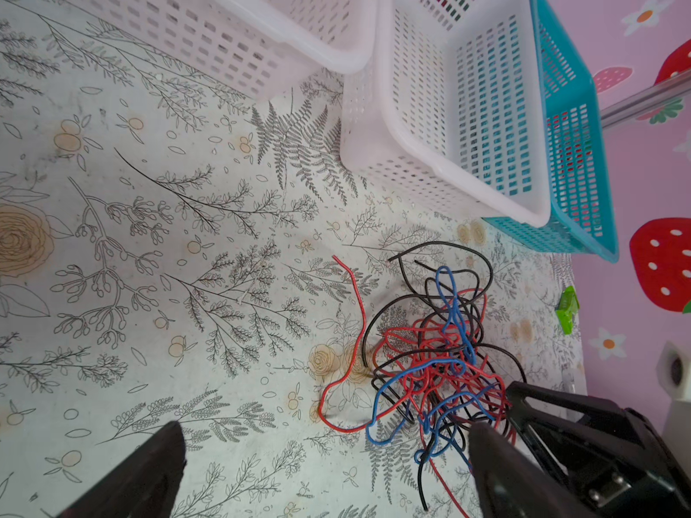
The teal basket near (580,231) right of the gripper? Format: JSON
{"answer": true}

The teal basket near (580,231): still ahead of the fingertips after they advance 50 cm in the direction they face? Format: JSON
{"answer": false}

